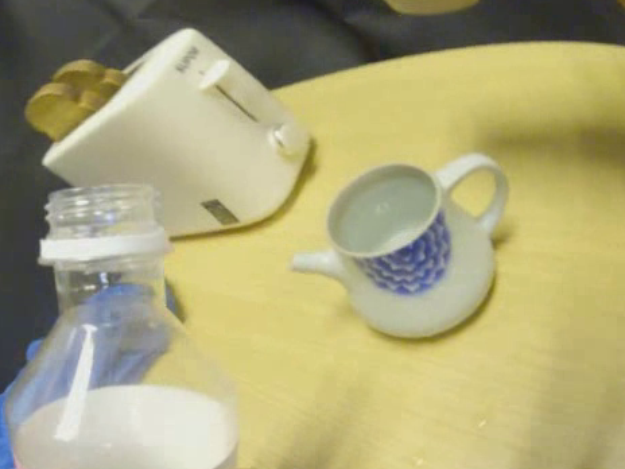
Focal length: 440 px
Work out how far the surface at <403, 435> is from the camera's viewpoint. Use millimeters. 205
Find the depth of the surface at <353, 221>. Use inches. 9.2
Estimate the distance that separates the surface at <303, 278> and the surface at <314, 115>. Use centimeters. 25.9
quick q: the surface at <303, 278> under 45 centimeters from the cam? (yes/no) yes
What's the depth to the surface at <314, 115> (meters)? 0.503
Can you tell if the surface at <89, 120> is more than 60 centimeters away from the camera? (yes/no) no
